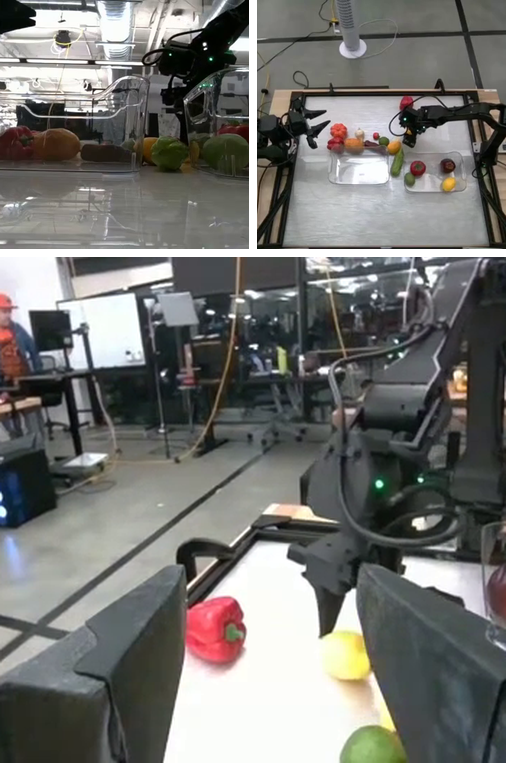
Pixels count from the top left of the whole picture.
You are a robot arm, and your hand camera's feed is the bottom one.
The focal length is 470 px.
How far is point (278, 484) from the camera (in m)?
3.62
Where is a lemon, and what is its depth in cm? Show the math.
Location: (346, 655)
Edge pixels: (345, 630), (345, 680)
Size in pixels = 680 - 630 = 50 px
Actual size: about 5.2 cm
Distance from the camera = focal length * actual size / size in pixels = 470 * 5.2 / 50 = 48.9 cm
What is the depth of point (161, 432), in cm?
507.8
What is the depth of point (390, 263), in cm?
409.4
